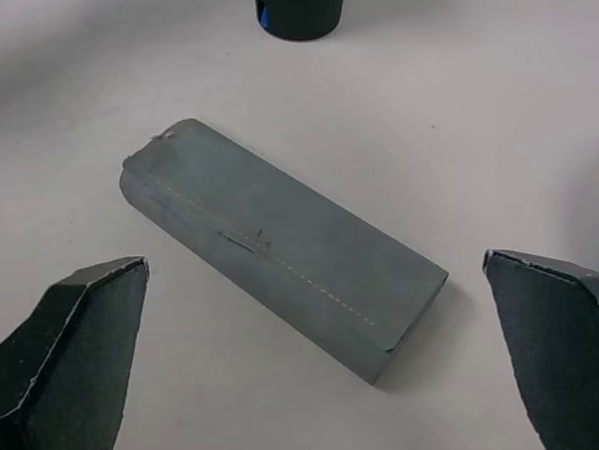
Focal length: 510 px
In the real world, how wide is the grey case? 2.2 in.
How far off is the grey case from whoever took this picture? 8.4 in.
